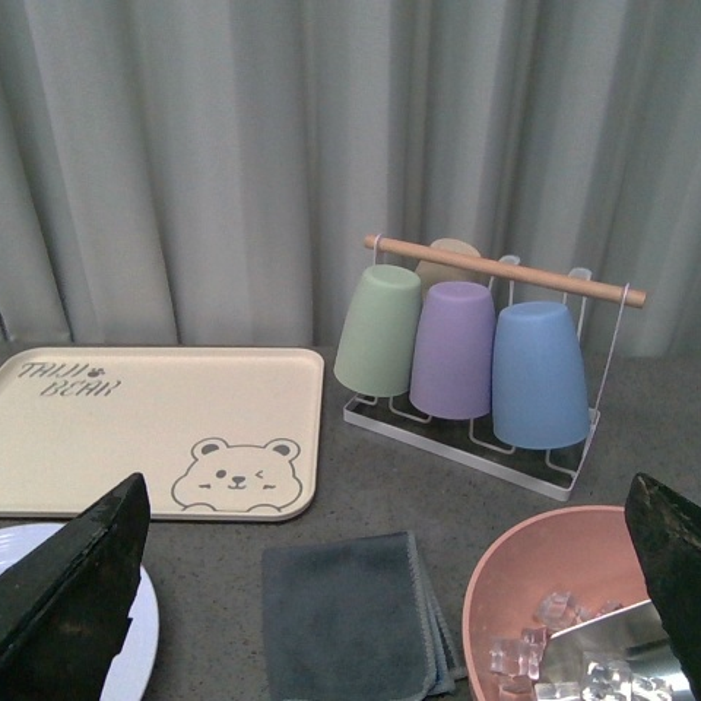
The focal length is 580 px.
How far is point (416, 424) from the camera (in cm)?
58.8
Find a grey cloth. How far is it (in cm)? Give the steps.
Position in the image: (354, 627)
Endpoints: (264, 634), (439, 612)
Size in pixels = √((439 - 264)² + (634 - 612)²) = 176 px
Actual size ≈ 12.2 cm
Depth = focal length × actual size / size in pixels = 580 × 12.2 / 176 = 40.2 cm
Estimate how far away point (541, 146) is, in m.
0.65
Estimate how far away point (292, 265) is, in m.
0.70
